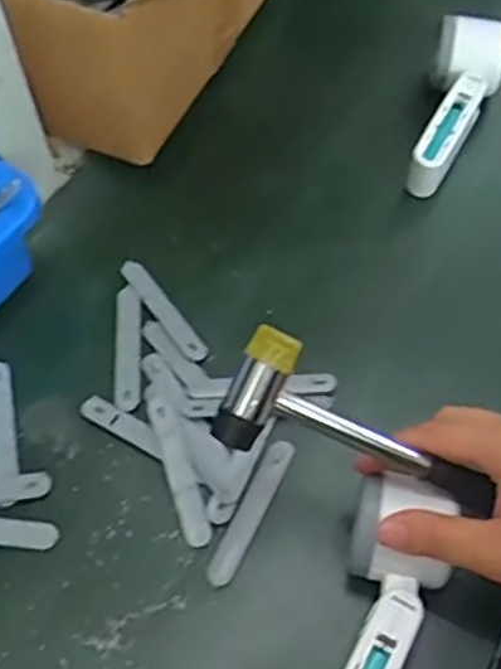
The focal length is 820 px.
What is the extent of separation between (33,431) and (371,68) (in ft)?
1.532

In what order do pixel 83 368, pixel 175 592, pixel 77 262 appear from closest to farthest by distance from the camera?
pixel 175 592
pixel 83 368
pixel 77 262

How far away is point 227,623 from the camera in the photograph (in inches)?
18.14

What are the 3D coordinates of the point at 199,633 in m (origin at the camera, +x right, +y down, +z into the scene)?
(-0.028, 0.167, 0.459)

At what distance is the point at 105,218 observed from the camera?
1.990ft

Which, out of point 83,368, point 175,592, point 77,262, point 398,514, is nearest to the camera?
point 398,514

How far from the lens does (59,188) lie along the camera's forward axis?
623 mm

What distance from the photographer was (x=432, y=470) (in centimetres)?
42.6

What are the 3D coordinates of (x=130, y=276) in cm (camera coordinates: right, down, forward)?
(-8.4, -4.1, 57.8)

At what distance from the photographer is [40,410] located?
1.722 ft

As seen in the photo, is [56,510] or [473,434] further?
[56,510]

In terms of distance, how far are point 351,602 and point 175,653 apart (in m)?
0.102

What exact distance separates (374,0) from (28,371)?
486 mm

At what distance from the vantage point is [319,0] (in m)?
0.739

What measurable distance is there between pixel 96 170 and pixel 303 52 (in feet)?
0.806

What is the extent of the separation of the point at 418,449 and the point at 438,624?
10.9 centimetres

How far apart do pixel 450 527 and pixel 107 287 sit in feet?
0.965

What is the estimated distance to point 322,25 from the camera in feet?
2.467

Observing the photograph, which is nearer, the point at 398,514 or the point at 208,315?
the point at 398,514

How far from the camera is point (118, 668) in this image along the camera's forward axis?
0.451 meters

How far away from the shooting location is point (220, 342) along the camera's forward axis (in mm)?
553

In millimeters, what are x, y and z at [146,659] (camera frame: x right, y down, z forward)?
(-57, 178, 453)

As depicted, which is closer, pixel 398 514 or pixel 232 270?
pixel 398 514
